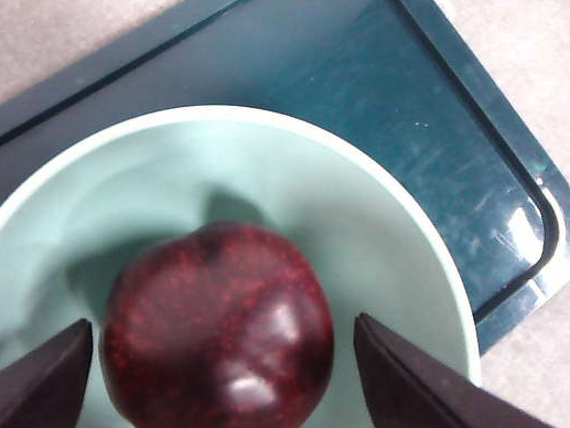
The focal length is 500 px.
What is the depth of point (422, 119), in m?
0.191
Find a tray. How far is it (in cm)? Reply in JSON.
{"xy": [331, 38], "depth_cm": 19.2}
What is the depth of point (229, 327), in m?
0.111
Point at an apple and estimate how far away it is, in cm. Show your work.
Location: (218, 342)
Edge pixels: (106, 383), (326, 301)
Span in the image = √((326 − 106)² + (383 − 301)²) = 235 px
Actual span ≈ 5.6 cm
Distance = focal length × actual span / span in the image = 500 × 5.6 / 235 = 11.9 cm
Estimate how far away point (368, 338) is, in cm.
11.0
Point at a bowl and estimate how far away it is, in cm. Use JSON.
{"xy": [162, 173], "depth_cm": 14.5}
